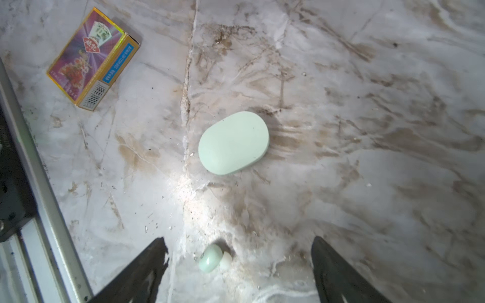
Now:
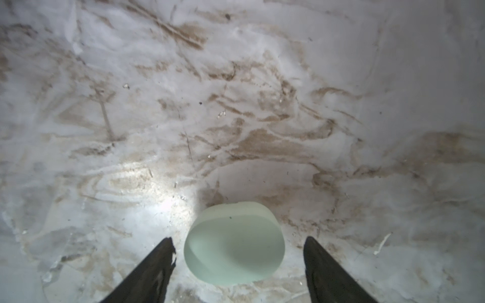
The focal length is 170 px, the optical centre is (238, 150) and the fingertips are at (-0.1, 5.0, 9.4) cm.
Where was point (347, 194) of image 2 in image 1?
out of view
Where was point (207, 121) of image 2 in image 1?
[360, 111]
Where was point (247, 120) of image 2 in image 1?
[396, 118]
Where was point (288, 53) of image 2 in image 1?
[443, 77]
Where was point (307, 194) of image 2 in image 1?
[445, 197]
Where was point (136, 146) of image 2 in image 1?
[297, 115]
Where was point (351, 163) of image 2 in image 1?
out of view
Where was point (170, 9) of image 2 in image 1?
[351, 34]
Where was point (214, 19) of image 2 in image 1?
[384, 45]
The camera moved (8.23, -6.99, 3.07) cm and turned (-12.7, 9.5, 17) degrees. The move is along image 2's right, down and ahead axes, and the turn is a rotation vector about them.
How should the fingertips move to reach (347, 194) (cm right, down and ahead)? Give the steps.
In image 1: out of view, so can't triangulate
Depth: about 11.9 cm
Right of the camera: about 7.6 cm
Down from the camera: about 2.9 cm
Offset = (right, down, depth) - fingertips = (7.6, 2.9, 11.9) - (-0.1, 5.0, 9.4) = (7.7, -2.1, 2.5) cm
Between the fingers? no
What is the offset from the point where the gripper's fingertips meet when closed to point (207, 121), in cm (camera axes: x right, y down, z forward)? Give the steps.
In image 1: (360, 111)
Lens distortion: small
Corrected for the turn = (360, 111) rotated by (12.7, -9.5, -17) degrees = (310, 44)
Disparity in x = 310 - 207 = 103 px
Pixels from centre = 310 - 238 = 72 px
Depth = (focal length * move right - pixels from centre * move ahead) / disparity = (170 * 8.23 - 72 * 3.07) / 103 = (1399.1 - 221.04) / 103 = 1178.06 / 103 = 11.4 cm
Right of the camera: about -2.1 cm
Down from the camera: about -1.8 cm
Offset = (right, down, depth) - fingertips = (-2.1, -1.8, 11.4) - (-0.1, 5.0, 9.4) = (-2.0, -6.8, 2.0) cm
Between the fingers? no
